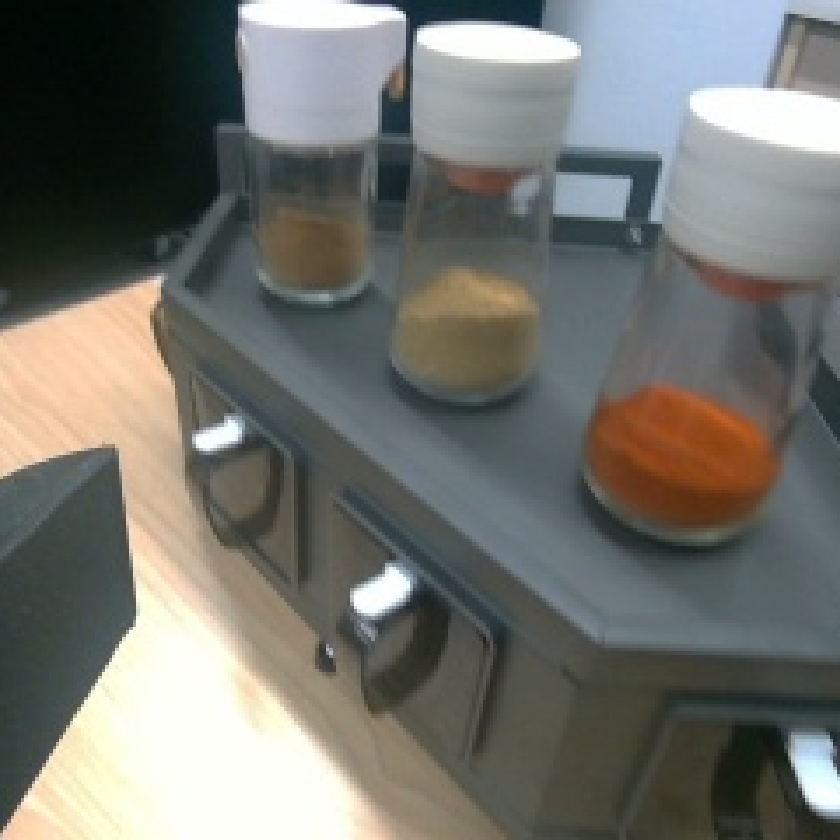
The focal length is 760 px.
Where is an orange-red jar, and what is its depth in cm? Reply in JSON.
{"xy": [740, 323], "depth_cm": 21.8}
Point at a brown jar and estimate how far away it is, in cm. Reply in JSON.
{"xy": [320, 148], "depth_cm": 33.6}
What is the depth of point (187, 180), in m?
1.782
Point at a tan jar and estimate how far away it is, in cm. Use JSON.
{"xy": [481, 218], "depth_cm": 28.0}
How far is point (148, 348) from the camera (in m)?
0.589
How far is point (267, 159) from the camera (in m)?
0.342
